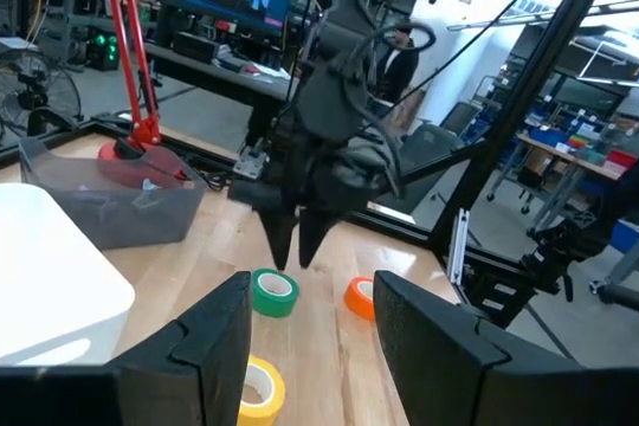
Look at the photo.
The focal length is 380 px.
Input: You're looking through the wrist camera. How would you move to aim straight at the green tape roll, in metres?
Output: 0.013 m to the left, 0.180 m down
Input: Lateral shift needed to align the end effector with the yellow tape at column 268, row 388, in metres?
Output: 0.017 m to the left
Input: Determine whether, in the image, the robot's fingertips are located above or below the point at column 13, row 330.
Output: above
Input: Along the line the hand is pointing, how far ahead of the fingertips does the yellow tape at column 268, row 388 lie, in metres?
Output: 0.161 m
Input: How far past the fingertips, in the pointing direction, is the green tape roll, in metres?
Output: 0.309 m
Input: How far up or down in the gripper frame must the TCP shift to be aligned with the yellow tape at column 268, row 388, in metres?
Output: 0.195 m down
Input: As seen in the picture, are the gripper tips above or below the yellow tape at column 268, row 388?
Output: above
